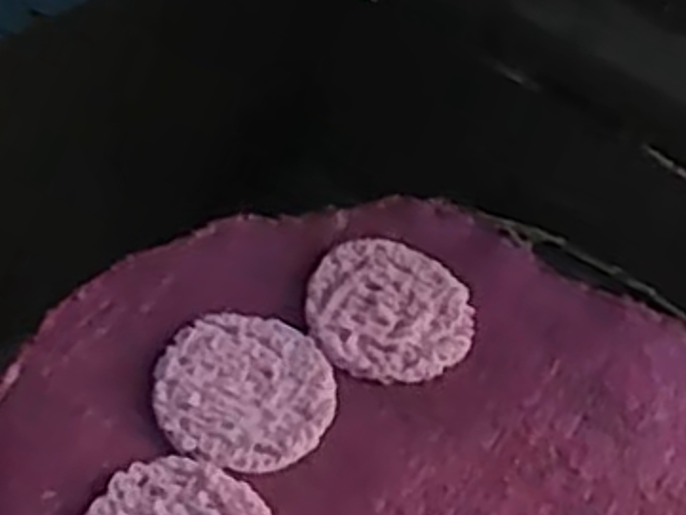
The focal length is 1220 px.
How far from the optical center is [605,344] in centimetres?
58.8

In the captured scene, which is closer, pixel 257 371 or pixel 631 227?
pixel 257 371

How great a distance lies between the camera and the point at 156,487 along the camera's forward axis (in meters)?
0.509

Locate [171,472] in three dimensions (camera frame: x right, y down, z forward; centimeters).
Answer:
(-7.2, 9.0, 51.4)

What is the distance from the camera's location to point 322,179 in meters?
0.957

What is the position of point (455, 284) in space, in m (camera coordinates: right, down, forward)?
(0.055, 0.013, 0.603)

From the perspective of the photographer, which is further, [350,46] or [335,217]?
[350,46]

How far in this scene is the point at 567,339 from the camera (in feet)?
1.932

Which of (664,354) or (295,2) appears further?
(295,2)

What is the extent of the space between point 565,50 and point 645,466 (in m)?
0.447

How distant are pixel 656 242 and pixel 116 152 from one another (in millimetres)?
370

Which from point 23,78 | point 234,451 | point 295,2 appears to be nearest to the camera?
point 234,451

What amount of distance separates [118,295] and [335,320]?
10.2 cm

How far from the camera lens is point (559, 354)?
0.582 meters

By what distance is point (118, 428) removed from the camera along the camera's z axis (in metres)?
0.533

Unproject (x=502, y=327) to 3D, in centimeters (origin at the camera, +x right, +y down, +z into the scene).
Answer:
(7.6, 3.3, 59.0)

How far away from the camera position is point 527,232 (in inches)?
24.93

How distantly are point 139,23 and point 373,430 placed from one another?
32.7 cm

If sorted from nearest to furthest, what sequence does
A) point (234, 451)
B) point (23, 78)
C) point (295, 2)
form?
point (234, 451) → point (23, 78) → point (295, 2)

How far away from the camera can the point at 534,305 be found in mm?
602

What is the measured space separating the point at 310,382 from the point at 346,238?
0.088 meters

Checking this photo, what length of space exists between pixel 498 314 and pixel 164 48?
306 mm

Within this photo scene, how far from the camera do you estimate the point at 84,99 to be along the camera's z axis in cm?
75.0
